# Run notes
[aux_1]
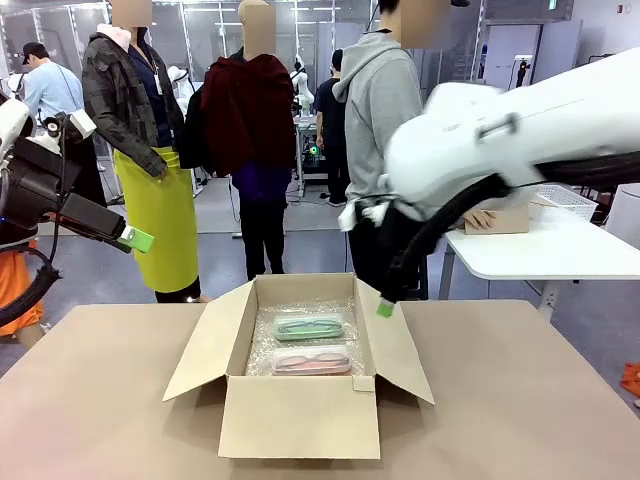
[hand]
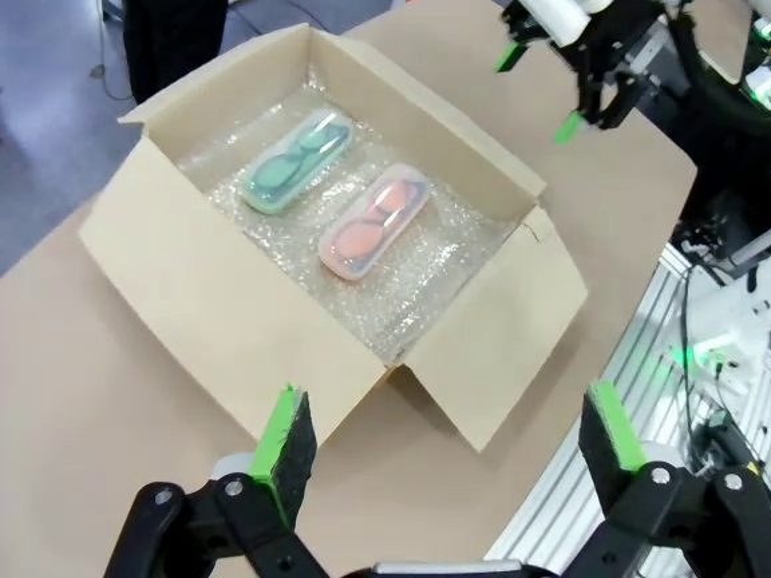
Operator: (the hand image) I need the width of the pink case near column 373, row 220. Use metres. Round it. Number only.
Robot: 0.06
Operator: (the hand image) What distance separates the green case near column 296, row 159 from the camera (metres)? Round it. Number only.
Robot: 0.53
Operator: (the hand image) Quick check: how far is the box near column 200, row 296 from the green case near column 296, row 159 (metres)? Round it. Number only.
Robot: 0.20
